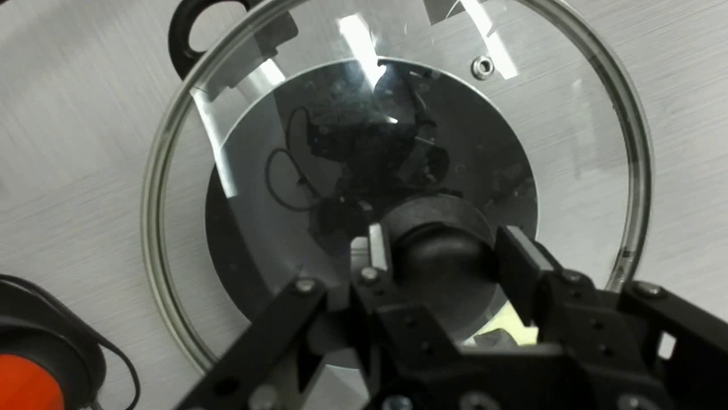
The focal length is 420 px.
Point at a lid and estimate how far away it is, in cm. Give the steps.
Location: (357, 106)
Endpoints: (144, 203), (640, 107)
Size in the image = √((640 − 144)² + (203 − 107)²) = 505 px
Physical size ≈ 24.6 cm
Depth = focal length × physical size ÷ size in the image = 420 × 24.6 ÷ 505 = 20.5 cm
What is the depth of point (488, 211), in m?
0.211
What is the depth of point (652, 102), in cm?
38.2
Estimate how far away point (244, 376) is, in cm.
8.6
